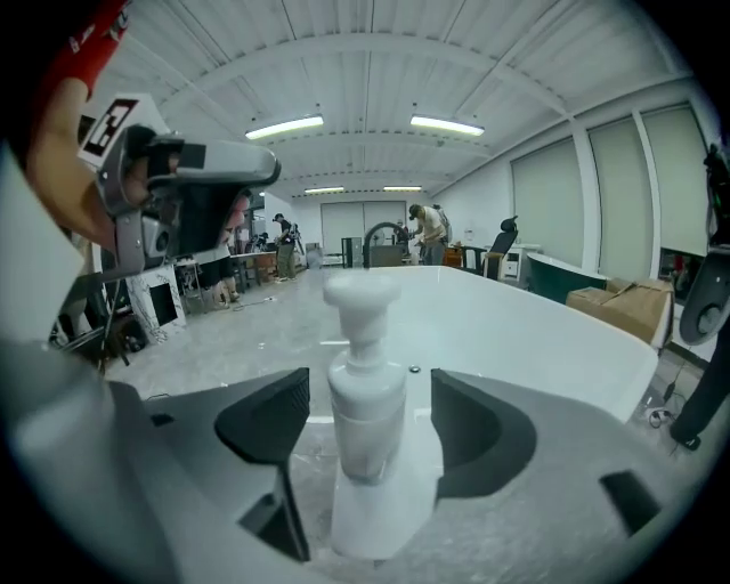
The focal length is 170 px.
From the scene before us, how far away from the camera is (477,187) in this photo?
11.640ft

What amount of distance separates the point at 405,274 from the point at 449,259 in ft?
12.11

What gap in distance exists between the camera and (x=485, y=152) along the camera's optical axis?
8.686ft

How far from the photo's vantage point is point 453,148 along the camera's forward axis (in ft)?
8.84

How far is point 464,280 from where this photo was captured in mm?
1065

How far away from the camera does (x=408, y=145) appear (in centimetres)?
275.5

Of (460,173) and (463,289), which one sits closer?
(463,289)

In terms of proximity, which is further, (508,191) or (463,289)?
(508,191)

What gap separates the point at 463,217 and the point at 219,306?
608.2 cm

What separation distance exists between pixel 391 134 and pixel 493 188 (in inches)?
98.57

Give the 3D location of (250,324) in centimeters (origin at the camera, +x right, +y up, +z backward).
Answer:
(-149.1, -46.7, -193.1)

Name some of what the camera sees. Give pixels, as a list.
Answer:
- white pump bottle (366, 422)

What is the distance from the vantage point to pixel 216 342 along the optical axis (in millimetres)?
1468

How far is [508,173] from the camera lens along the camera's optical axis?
253.1cm

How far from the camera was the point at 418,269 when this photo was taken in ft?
4.70

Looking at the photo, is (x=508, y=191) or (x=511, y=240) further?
(x=508, y=191)

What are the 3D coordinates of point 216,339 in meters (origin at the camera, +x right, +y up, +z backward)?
(-1.713, -0.584, -1.542)

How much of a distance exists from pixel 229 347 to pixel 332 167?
4.74 meters
